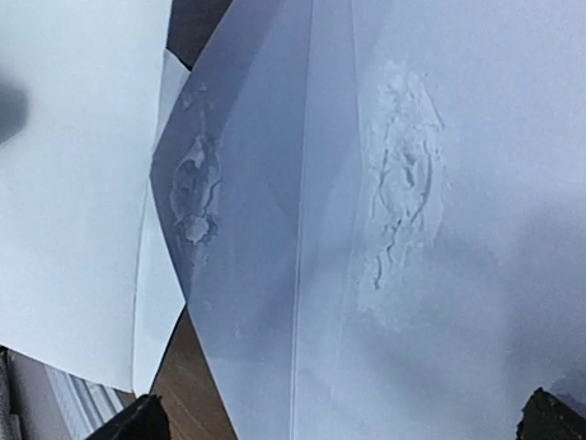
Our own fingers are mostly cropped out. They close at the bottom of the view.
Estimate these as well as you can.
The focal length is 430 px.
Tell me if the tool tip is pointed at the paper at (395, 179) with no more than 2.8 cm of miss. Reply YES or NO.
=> NO
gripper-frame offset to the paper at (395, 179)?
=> right: 1.6 cm; up: 3.9 cm; forward: 6.0 cm
